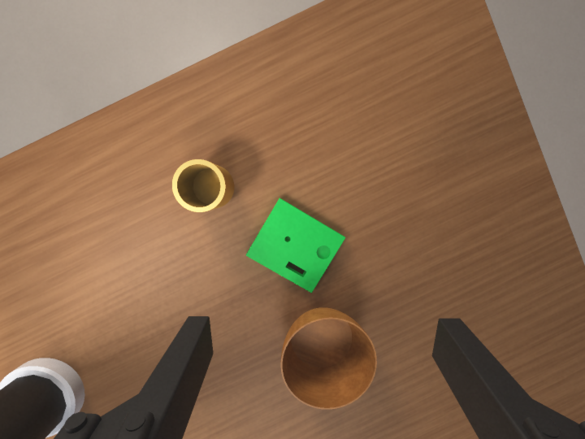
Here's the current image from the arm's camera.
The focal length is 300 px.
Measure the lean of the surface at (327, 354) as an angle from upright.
90 deg

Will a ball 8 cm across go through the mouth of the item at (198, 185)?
no

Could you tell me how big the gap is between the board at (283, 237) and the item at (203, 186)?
5 cm

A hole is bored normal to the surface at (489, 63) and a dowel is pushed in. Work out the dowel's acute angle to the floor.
90 deg

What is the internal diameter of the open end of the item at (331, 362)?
10 cm

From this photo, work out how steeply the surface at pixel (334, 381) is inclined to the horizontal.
75 deg

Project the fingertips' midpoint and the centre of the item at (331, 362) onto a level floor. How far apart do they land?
13 cm

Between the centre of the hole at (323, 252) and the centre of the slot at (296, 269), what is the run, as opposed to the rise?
4 cm

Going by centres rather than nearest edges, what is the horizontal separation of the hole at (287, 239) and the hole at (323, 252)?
4 cm

